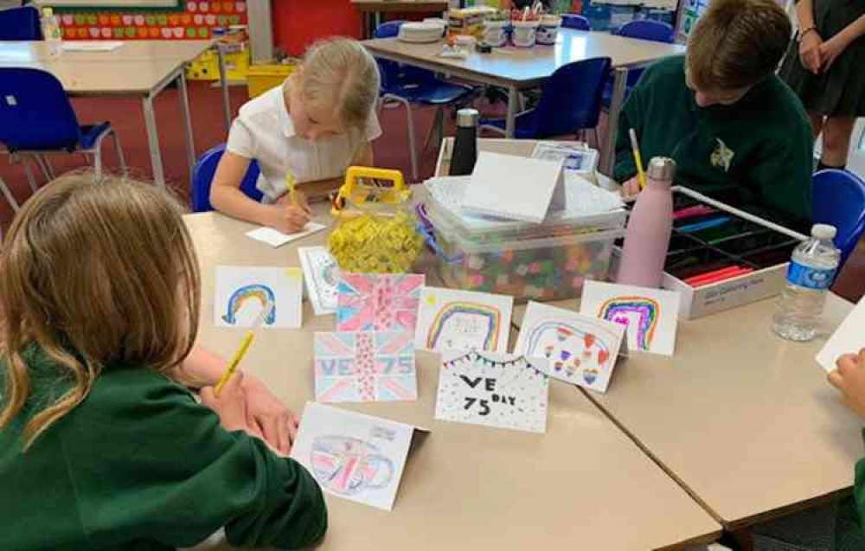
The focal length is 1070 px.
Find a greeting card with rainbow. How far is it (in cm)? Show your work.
Position in the image: (636, 313)
Endpoints: (583, 289), (675, 332)
Span in the image = √((675 − 583)² + (332 − 289)²) = 102 px
Actual span ≈ 16.8 cm
Depth = focal length × actual span ÷ span in the image = 1070 × 16.8 ÷ 102 = 176.2 cm
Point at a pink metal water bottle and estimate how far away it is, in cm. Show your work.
Position in the image: (650, 227)
Endpoints: (637, 285), (665, 156)
Span in the image = √((665 − 637)² + (285 − 156)²) = 132 px
Actual span ≈ 22.0 cm
Depth = focal length × actual span ÷ span in the image = 1070 × 22.0 ÷ 132 = 178.3 cm
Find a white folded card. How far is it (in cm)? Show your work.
Position in the image: (515, 188)
Endpoints: (468, 188), (564, 188)
Span in the image = 564 − 468 = 96 px
Actual span ≈ 16.0 cm
Depth = focal length × actual span ÷ span in the image = 1070 × 16.0 ÷ 96 = 178.3 cm
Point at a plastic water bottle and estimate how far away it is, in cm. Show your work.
Position in the image: (807, 285)
Endpoints: (789, 339), (827, 224)
Span in the image = √((827 − 789)² + (339 − 224)²) = 121 px
Actual span ≈ 20.4 cm
Depth = focal length × actual span ÷ span in the image = 1070 × 20.4 ÷ 121 = 180.4 cm
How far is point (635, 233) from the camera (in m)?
1.808
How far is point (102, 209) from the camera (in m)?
1.322
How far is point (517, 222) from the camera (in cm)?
177.2
